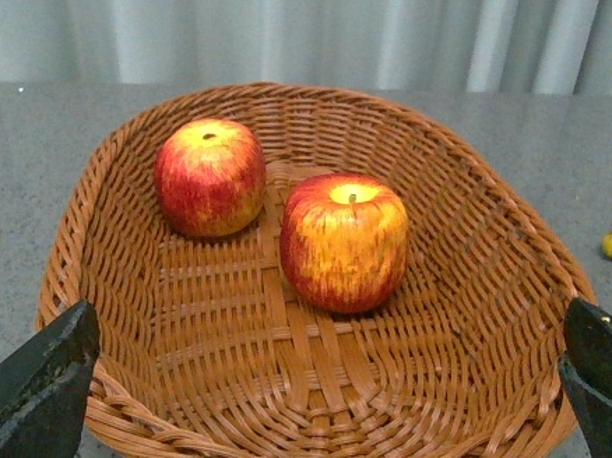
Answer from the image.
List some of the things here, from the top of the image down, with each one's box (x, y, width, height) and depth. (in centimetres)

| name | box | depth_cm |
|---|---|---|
| red apple | [154, 119, 113, 118] | 32.6 |
| red apple | [279, 173, 129, 140] | 27.2 |

